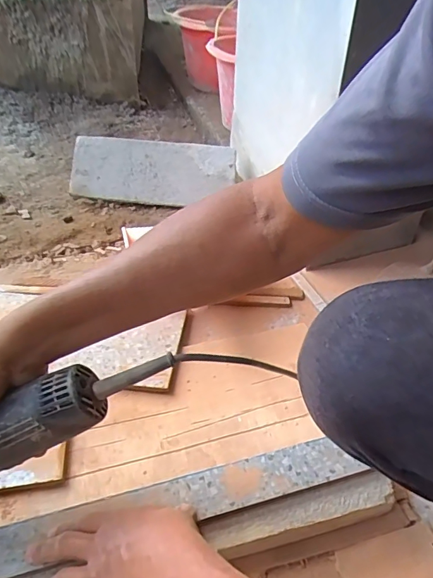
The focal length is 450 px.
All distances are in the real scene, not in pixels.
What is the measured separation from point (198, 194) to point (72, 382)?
2.016 feet

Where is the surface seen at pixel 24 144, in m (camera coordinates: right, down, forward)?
(-0.465, -0.350, 1.098)

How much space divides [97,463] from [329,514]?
0.874ft

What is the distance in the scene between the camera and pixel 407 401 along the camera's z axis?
26.7 centimetres

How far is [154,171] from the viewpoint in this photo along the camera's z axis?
36.23 inches

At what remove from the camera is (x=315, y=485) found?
1.545 ft

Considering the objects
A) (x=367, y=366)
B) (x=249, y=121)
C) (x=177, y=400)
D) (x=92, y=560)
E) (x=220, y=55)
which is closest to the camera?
(x=367, y=366)

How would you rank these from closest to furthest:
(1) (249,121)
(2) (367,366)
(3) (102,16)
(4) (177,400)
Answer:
(2) (367,366) → (4) (177,400) → (1) (249,121) → (3) (102,16)

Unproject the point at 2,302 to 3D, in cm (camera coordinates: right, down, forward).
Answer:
(-34.2, 2.1, 72.6)

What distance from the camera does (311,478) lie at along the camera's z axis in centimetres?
47.5

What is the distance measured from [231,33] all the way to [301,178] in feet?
3.157

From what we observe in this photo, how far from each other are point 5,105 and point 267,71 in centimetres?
74.9

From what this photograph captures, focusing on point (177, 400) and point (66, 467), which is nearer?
point (66, 467)

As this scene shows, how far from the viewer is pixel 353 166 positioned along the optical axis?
28.7 centimetres

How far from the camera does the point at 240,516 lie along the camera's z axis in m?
0.454

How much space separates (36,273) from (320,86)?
55.2cm

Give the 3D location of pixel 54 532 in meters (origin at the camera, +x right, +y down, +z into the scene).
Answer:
(-0.153, 0.228, 0.429)

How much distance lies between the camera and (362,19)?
1.875 feet

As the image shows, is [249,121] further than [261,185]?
Yes

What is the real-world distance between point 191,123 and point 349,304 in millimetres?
1036

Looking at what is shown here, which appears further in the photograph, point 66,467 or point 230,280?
point 66,467

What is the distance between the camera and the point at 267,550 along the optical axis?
18.34 inches

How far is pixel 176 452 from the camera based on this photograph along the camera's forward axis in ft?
1.798
